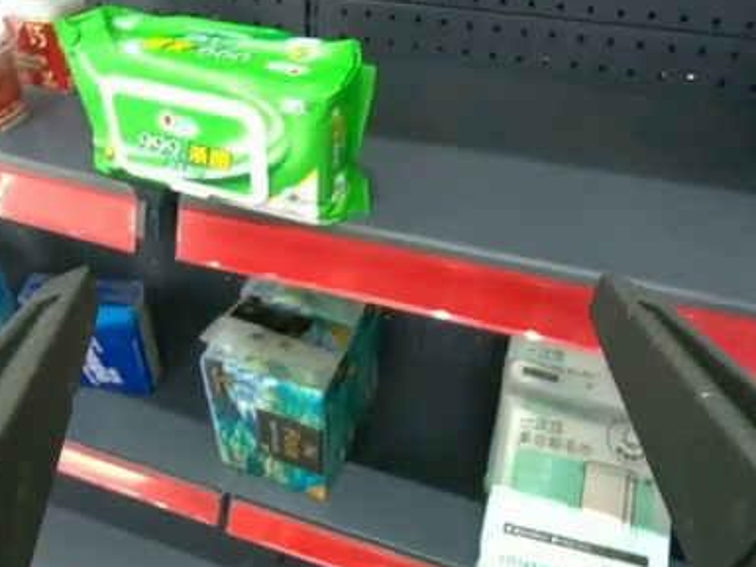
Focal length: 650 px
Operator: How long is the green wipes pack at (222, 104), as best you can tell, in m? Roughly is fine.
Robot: 0.19 m
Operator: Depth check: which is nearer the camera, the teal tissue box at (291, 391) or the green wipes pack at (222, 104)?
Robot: The green wipes pack
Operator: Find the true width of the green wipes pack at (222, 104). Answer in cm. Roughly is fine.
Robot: 11 cm
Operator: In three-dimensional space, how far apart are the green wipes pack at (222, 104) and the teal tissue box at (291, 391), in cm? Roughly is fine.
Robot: 30 cm
